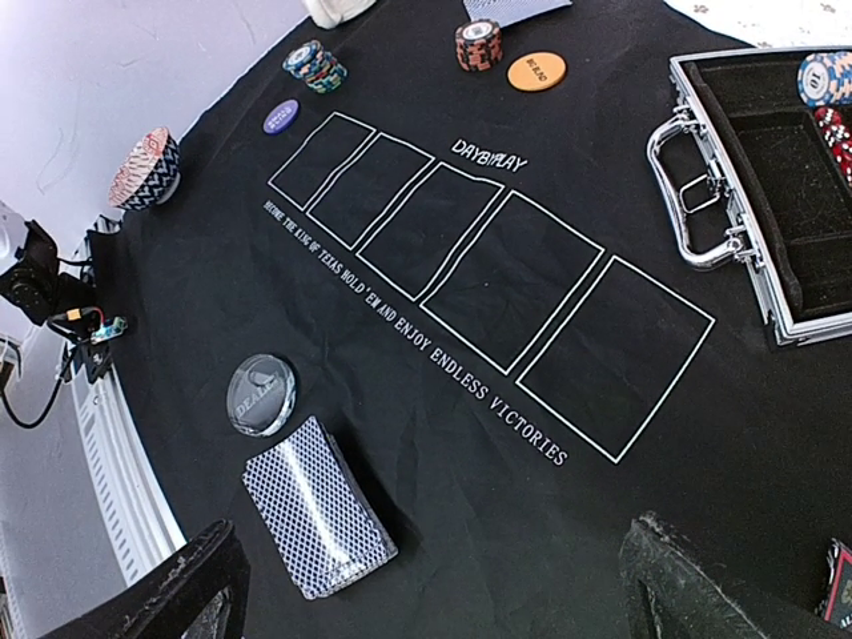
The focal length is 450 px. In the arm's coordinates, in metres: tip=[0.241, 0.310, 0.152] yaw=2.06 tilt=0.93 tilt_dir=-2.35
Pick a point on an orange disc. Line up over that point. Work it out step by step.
Orange disc: at (537, 72)
Going straight down, the gripper lands at: (536, 523)
Gap right in the picture ≈ 0.044 m
Gap up in the picture ≈ 0.322 m
Picture right, in the arm's axes = (cos(yaw), sin(yaw)) = (cos(2.06), sin(2.06)) = (-0.470, 0.883)
Picture up, in the arm's axes = (-sin(yaw), cos(yaw)) = (-0.883, -0.470)
Move = gap right * picture right + gap up * picture up = 0.044 * (-0.470, 0.883) + 0.322 * (-0.883, -0.470) = (-0.305, -0.112) m
Goal = tip + move = (0.241, 0.310) + (-0.305, -0.112) = (-0.064, 0.198) m
Distance to move = sqrt((-0.305)^2 + (-0.112)^2) = 0.325 m
Lined up before the move (within 0.02 m)? 0.325 >= 0.02, so no
